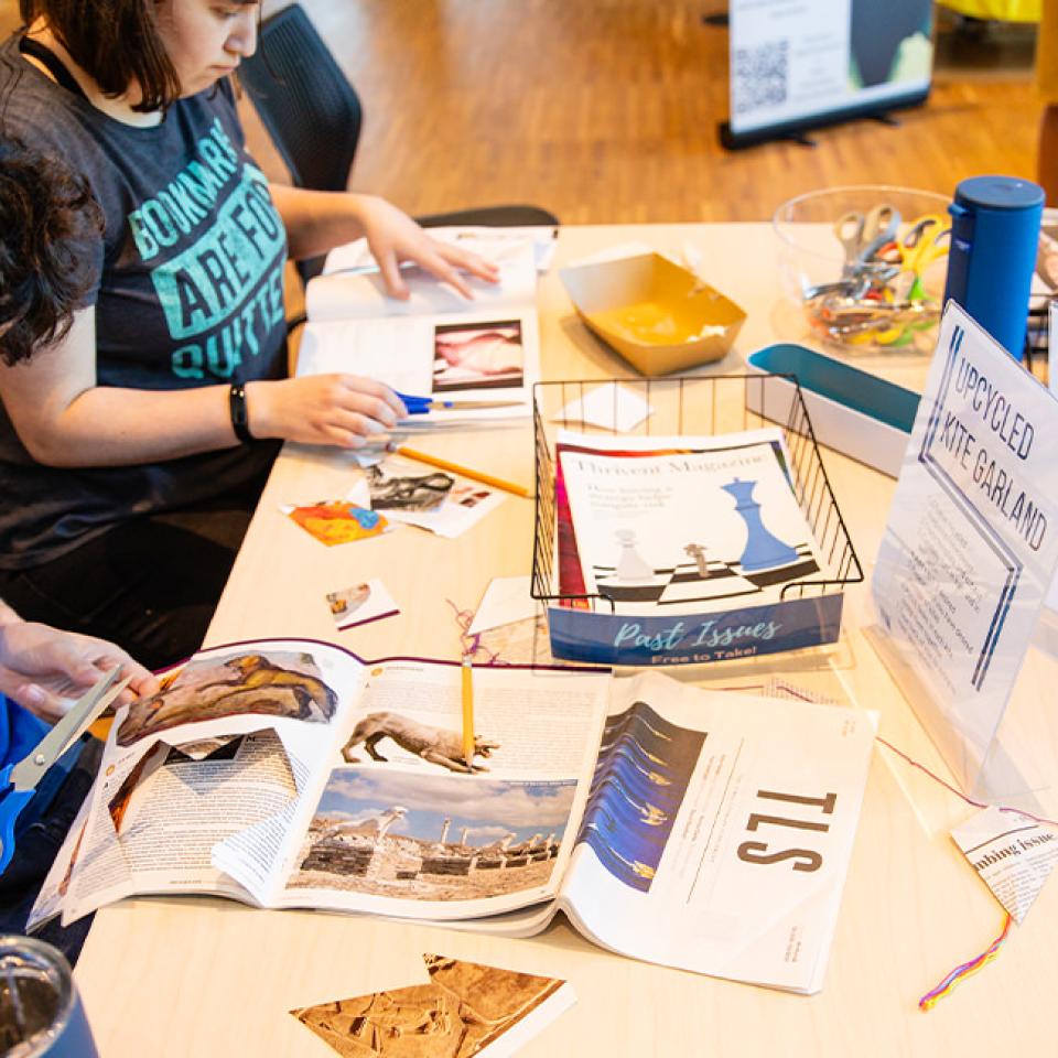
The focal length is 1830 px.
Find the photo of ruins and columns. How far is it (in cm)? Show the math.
Position in the image: (432, 834)
Opposite edges: (304, 843), (564, 830)
Size in pixels = √((564 - 304)² + (843 - 830)²) = 260 px
True size ≈ 19.8 cm
Distance = focal length · true size / size in pixels = 1830 · 19.8 / 260 = 139.4 cm
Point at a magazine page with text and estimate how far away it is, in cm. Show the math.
Position in the image: (719, 831)
Opposite edges: (666, 963), (774, 699)
Size in pixels = √((774 - 666)² + (963 - 699)²) = 285 px
True size ≈ 21.5 cm
Distance = focal length · true size / size in pixels = 1830 · 21.5 / 285 = 138.1 cm
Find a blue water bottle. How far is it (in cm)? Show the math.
Position in the image: (995, 254)
Opposite edges: (993, 176), (1000, 344)
Size in pixels = √((1000 - 993)² + (344 - 176)²) = 168 px
True size ≈ 15.9 cm
Distance = focal length · true size / size in pixels = 1830 · 15.9 / 168 = 173.2 cm
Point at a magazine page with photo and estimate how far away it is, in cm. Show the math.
Position in the image: (452, 801)
Opposite edges: (283, 904), (607, 686)
Size in pixels = √((607 - 283)² + (904 - 686)²) = 391 px
True size ≈ 30.4 cm
Distance = focal length · true size / size in pixels = 1830 · 30.4 / 391 = 142.3 cm
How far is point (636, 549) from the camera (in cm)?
162.6
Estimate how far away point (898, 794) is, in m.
1.41
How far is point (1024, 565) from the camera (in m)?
1.33
